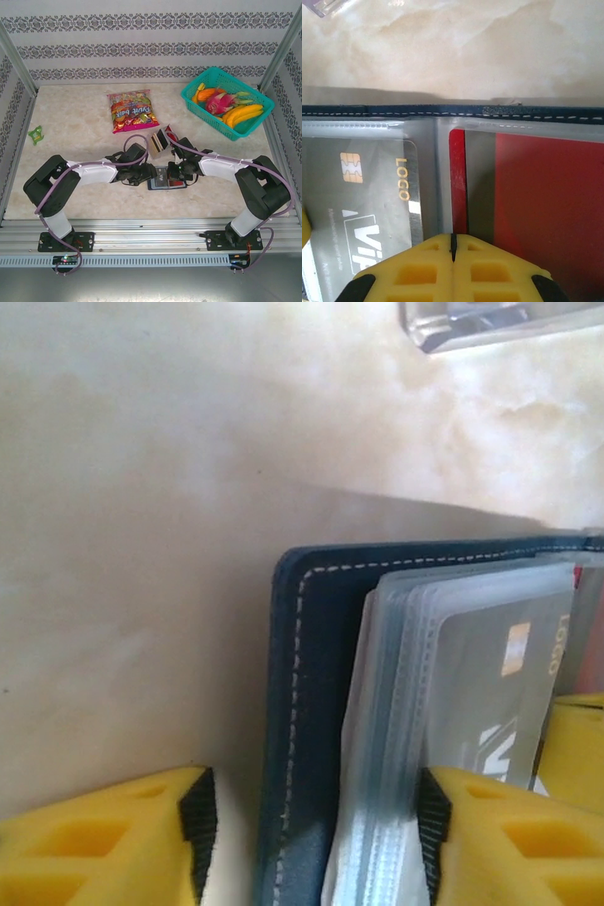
Q: Determine the lateral and vertical displacement of the end effector required to align it with the dark grey credit card at (497,693) in the gripper frame. Round it. Don't use digits.
A: four centimetres to the right; one centimetre up
Q: depth of the dark grey credit card at (497,693)
Round it. Don't use digits.
A: ten centimetres
